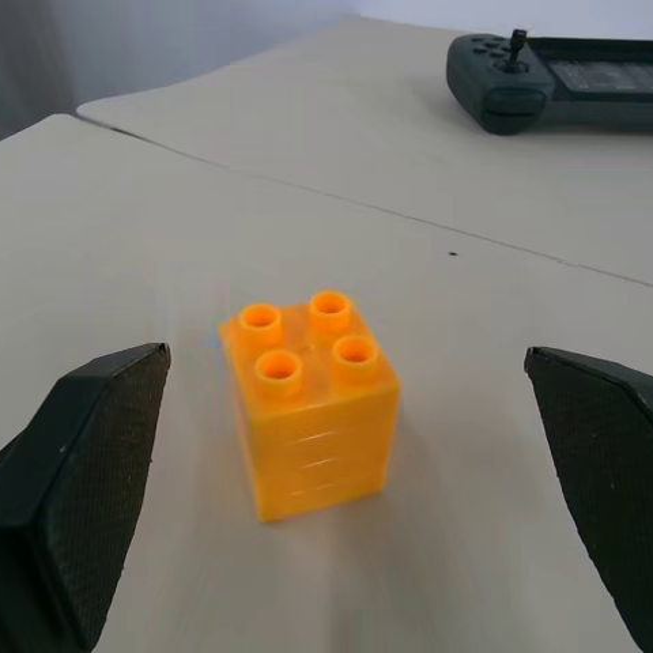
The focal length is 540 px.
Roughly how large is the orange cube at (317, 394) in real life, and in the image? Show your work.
Real size: about 5.0 cm
Edge pixels: (300, 304), (339, 504)
Apparent size = sqrt((339 - 300)^2 + (504 - 304)^2) = 204 px
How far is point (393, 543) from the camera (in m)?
0.12
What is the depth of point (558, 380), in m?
0.09
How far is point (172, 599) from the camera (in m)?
0.11
